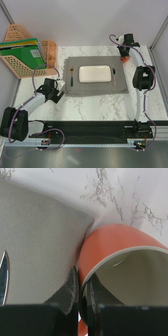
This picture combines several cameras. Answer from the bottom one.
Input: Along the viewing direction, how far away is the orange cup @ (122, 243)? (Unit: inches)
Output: About 4.7 in from the camera.
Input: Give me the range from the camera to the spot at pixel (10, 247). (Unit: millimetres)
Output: The depth is 191 mm.
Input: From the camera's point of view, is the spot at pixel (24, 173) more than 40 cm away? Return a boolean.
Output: false
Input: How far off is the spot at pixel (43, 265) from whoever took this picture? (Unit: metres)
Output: About 0.203 m from the camera.
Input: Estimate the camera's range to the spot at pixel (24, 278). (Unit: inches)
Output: Close to 8.0 in.
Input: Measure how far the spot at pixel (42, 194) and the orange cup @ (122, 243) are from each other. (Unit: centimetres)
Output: Around 11.1 cm.
